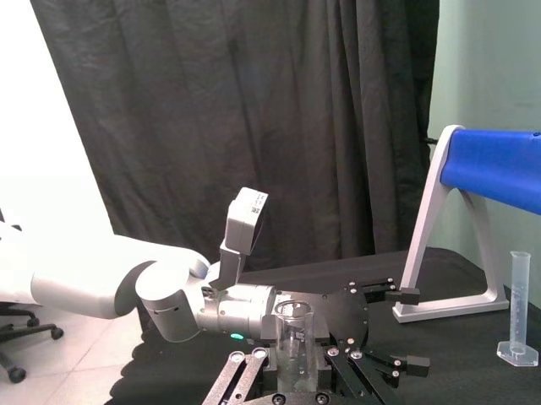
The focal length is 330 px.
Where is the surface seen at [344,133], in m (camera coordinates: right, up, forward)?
(0.198, 0.208, 0.933)

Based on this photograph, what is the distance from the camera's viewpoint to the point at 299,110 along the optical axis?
110.3 centimetres

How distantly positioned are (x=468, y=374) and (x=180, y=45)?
1170mm

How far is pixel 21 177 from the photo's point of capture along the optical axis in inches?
80.30

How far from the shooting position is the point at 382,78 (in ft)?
2.539

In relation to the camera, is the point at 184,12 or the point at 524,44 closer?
the point at 524,44

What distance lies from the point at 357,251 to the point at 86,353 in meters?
1.613

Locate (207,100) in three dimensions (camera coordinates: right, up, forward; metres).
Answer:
(-0.229, 0.371, 1.147)

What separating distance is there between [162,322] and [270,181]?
0.868 m

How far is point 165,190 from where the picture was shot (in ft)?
4.153

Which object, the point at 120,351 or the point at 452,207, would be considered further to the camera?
the point at 120,351

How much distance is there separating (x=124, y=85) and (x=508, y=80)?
1180 mm

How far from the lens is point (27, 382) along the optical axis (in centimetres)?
160.9

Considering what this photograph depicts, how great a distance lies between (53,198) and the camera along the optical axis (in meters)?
2.056

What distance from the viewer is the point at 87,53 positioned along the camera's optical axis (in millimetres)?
1170

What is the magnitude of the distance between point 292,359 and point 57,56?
1441mm

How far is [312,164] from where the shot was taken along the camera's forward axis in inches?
43.88

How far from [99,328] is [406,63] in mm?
2114

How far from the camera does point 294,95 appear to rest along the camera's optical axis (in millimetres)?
1097

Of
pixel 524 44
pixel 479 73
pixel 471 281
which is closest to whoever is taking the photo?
pixel 471 281

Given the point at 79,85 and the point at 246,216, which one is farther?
the point at 79,85

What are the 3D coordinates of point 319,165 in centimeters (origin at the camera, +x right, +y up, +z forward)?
(14.9, 13.9, 109.7)

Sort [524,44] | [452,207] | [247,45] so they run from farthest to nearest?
1. [452,207]
2. [247,45]
3. [524,44]
